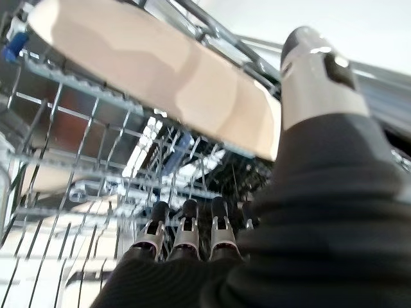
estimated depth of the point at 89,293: 15.5in.
